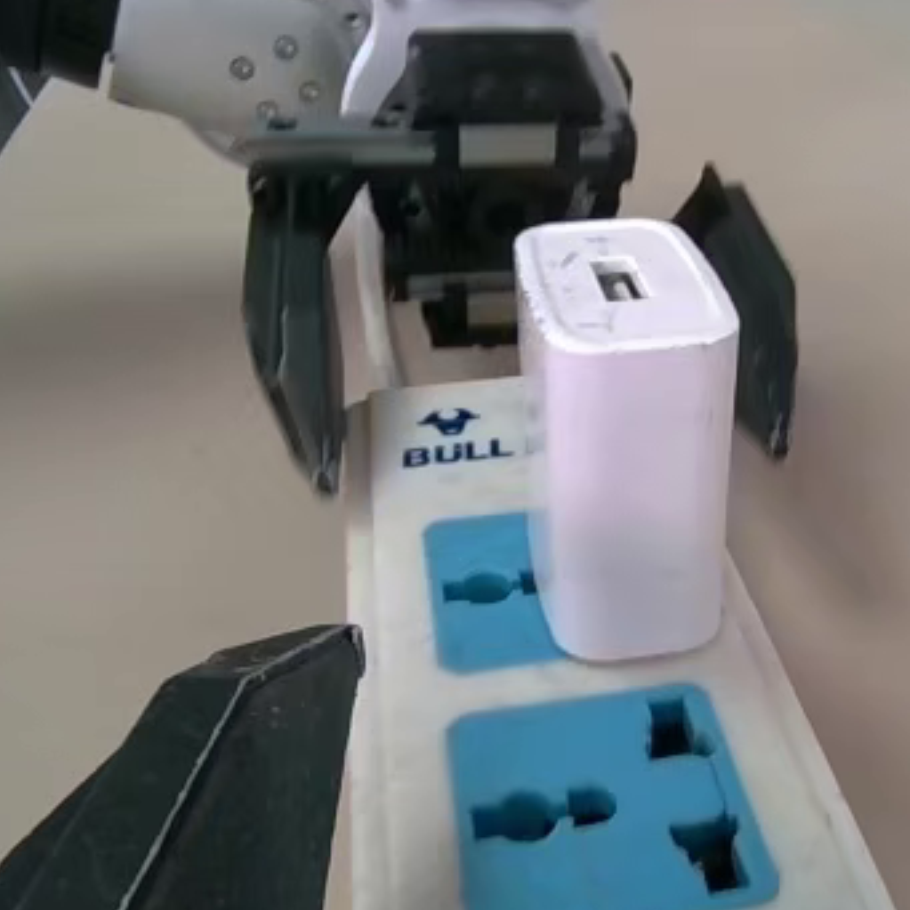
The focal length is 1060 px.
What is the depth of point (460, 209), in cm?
21.9
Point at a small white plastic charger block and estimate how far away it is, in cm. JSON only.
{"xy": [628, 324], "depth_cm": 12.8}
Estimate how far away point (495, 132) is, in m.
0.206
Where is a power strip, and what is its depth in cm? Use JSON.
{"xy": [617, 884], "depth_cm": 11.8}
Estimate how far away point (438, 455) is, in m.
0.184
